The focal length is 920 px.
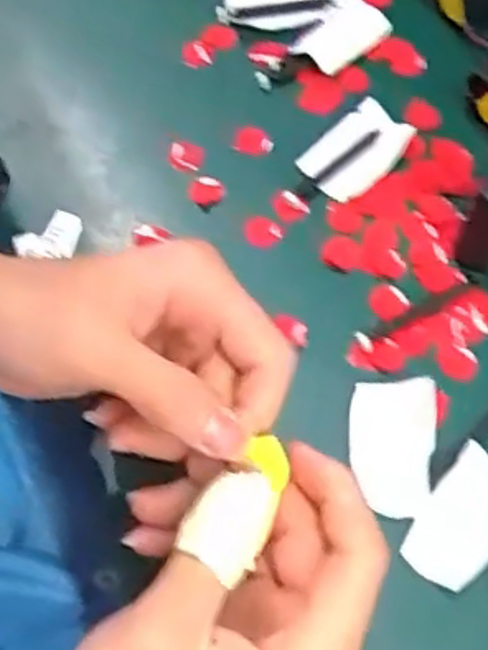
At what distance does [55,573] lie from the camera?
20.76 inches

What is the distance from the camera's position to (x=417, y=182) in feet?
1.484

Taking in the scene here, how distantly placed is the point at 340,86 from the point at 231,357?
0.687ft

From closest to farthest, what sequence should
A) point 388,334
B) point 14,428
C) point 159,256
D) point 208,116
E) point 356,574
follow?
point 356,574
point 159,256
point 388,334
point 208,116
point 14,428

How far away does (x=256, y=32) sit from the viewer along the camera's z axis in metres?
0.487

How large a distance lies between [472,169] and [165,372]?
225mm

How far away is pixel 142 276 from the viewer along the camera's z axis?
32.0 cm

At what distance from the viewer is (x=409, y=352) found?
0.409 meters

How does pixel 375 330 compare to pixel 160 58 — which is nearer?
pixel 375 330

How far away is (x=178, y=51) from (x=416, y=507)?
0.267 meters

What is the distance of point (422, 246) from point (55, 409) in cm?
29.1

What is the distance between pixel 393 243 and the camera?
0.434 metres

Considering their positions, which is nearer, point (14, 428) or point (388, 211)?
point (388, 211)

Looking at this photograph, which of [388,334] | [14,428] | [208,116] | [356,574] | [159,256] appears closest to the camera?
[356,574]

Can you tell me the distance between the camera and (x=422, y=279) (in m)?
0.426

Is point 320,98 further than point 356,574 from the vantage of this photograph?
Yes

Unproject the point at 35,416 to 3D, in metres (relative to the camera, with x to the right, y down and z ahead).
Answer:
(-0.134, 0.058, 0.610)

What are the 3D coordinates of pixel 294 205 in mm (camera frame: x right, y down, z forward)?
(24, -58, 441)

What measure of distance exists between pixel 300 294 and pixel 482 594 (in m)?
0.148

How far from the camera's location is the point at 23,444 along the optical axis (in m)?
0.596

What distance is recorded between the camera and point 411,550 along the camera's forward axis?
37.3cm

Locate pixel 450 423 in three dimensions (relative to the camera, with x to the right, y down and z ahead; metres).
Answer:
(0.088, 0.042, 0.394)

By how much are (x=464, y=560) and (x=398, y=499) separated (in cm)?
3.4
